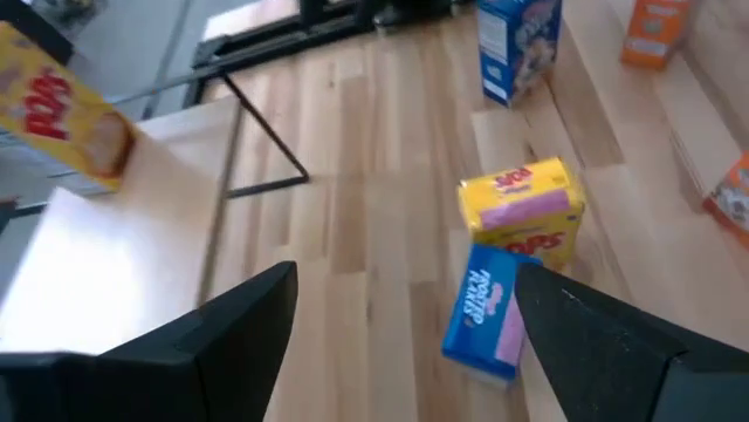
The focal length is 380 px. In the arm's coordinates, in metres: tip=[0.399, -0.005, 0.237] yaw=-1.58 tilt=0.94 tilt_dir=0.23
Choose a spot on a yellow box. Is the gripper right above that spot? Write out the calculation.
Yellow box: pixel (521, 203)
Spot straight below the gripper: (467, 358)
Offset right in the image ≈ 0.046 m
Offset up in the image ≈ 0.090 m
Image right, in the arm's axes = (cos(yaw), sin(yaw)) = (cos(-1.58), sin(-1.58)) = (-0.009, -1.000)
Image up, in the arm's axes = (-sin(yaw), cos(yaw)) = (1.000, -0.009)
Move = offset right × image right + offset up × image up = 0.046 × (-0.009, -1.000) + 0.090 × (1.000, -0.009) = (0.090, -0.047) m
Target = tip + move = (0.399, -0.005) + (0.090, -0.047) = (0.489, -0.052) m
Length of the move = √(0.090² + (-0.047)²) = 0.102 m
Lined up (within 0.02 m)? 0.102 ≥ 0.02, so no
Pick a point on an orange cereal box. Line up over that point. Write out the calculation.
Orange cereal box: pixel (727, 203)
Spot straight below the gripper: (467, 358)
Offset right in the image ≈ 0.207 m
Offset up in the image ≈ 0.121 m
Image right, in the arm's axes = (cos(yaw), sin(yaw)) = (cos(-1.58), sin(-1.58)) = (-0.009, -1.000)
Image up, in the arm's axes = (-sin(yaw), cos(yaw)) = (1.000, -0.009)
Move = offset right × image right + offset up × image up = 0.207 × (-0.009, -1.000) + 0.121 × (1.000, -0.009) = (0.119, -0.208) m
Target = tip + move = (0.399, -0.005) + (0.119, -0.208) = (0.518, -0.213) m
Length of the move = √(0.119² + (-0.208)²) = 0.240 m
Already lined up (within 0.02 m)? 0.240 ≥ 0.02, so no
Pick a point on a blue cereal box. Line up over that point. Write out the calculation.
Blue cereal box: pixel (519, 22)
Spot straight below the gripper: (467, 358)
Offset right in the image ≈ 0.082 m
Offset up in the image ≈ 0.284 m
Image right, in the arm's axes = (cos(yaw), sin(yaw)) = (cos(-1.58), sin(-1.58)) = (-0.009, -1.000)
Image up, in the arm's axes = (-sin(yaw), cos(yaw)) = (1.000, -0.009)
Move = offset right × image right + offset up × image up = 0.082 × (-0.009, -1.000) + 0.284 × (1.000, -0.009) = (0.283, -0.085) m
Target = tip + move = (0.399, -0.005) + (0.283, -0.085) = (0.682, -0.090) m
Length of the move = √(0.283² + (-0.085)²) = 0.295 m
Already lined up (within 0.02 m)? 0.295 ≥ 0.02, so no
